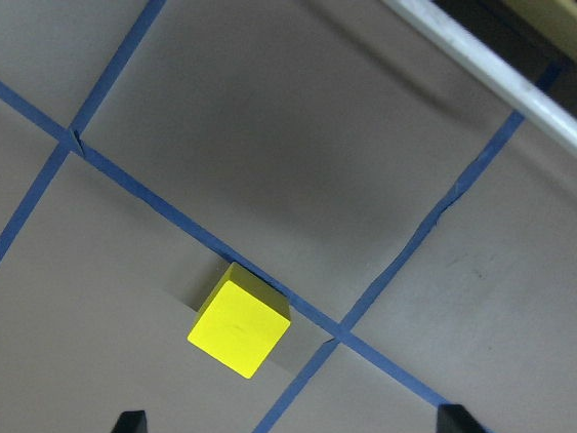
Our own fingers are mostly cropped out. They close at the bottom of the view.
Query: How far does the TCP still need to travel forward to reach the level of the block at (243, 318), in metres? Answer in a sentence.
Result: Along the gripper's pointing direction, the block at (243, 318) lies ahead of the fingertips by 0.142m.
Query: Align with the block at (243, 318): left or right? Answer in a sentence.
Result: In this image, the block at (243, 318) sits on the gripper's left.
